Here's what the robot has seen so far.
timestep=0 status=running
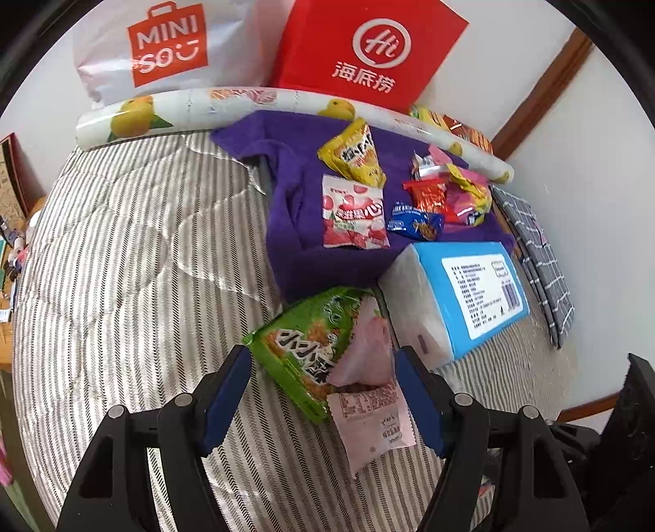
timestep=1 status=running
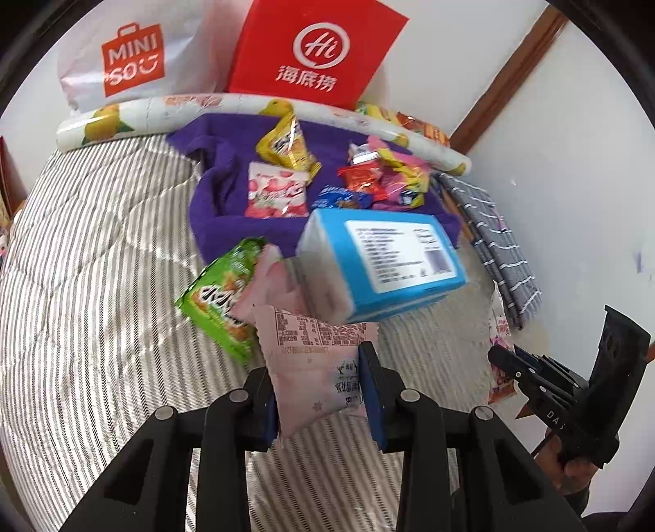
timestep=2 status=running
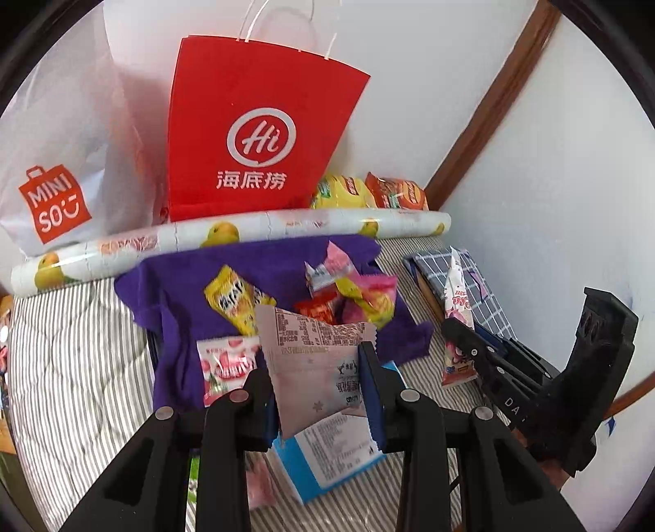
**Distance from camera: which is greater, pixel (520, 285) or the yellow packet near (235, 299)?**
pixel (520, 285)

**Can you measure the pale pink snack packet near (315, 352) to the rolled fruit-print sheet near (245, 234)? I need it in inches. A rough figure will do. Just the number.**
10

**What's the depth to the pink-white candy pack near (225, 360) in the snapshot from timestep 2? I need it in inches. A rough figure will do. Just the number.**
9

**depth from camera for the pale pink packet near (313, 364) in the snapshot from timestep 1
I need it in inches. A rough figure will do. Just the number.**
4

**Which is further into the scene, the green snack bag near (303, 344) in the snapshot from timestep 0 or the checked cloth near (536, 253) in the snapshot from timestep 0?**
checked cloth

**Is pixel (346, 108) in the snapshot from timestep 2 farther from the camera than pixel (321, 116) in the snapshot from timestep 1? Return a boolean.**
false

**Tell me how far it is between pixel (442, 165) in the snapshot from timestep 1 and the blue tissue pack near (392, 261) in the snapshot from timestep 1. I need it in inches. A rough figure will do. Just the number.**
19

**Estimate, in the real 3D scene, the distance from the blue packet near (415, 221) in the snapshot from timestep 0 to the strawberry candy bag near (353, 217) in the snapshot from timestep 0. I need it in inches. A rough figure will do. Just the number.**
3

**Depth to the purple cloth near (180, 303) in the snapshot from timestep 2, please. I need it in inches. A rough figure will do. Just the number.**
10

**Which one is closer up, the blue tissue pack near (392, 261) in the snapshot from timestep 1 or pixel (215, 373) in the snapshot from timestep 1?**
pixel (215, 373) in the snapshot from timestep 1

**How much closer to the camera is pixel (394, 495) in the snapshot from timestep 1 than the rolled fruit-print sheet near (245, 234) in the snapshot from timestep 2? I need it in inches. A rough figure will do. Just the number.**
6

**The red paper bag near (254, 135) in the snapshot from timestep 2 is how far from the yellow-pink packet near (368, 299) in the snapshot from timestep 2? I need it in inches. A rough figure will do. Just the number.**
9

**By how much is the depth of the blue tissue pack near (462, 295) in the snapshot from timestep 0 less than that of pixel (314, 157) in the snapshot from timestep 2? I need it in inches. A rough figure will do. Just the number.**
6

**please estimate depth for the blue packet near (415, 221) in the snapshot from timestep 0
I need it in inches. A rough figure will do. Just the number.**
9

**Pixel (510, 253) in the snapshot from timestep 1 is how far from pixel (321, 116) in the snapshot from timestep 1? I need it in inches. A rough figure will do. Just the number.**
19

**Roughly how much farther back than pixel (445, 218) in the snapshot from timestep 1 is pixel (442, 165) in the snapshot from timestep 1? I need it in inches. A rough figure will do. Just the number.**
7

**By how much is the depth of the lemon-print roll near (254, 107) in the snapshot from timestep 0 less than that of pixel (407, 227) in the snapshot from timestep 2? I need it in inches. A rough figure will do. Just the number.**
10

